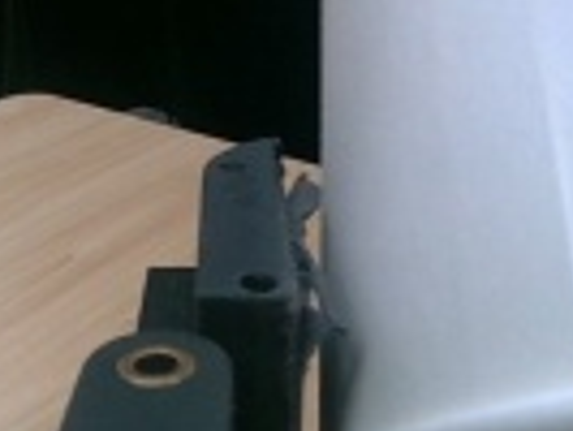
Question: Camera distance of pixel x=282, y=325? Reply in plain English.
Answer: About 0.081 meters.

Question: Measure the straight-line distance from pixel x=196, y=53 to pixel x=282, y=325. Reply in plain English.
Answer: ~1.298 meters

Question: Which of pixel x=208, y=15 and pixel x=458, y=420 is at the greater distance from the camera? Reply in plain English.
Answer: Pixel x=208, y=15 sits farther back.

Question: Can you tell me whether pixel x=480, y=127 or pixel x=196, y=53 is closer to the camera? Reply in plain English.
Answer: Looks like pixel x=480, y=127.

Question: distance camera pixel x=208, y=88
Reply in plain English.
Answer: Somewhere near 1.362 meters.

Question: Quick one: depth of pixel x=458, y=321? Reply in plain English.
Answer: Its depth is about 0.075 meters.

